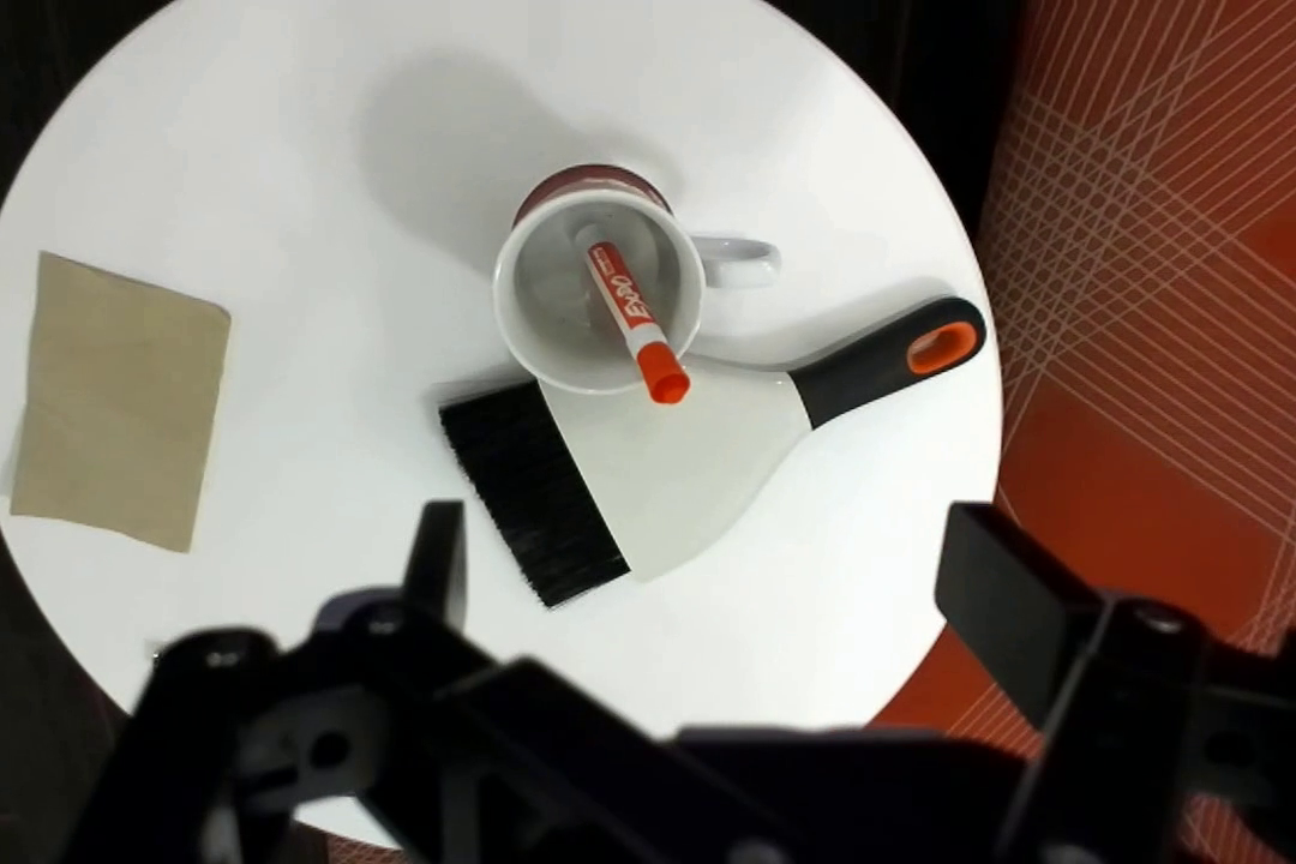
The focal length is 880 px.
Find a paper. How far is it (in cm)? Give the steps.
Location: (125, 367)
Opposite edges: (28, 387), (213, 419)
Size in the image = √((213 - 28)² + (419 - 387)²) = 188 px
Real size ≈ 10.2 cm
Distance = focal length · real size / size in the image = 880 · 10.2 / 188 = 47.7 cm
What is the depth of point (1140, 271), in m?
0.757
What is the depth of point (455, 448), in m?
0.494
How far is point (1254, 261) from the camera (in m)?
0.742
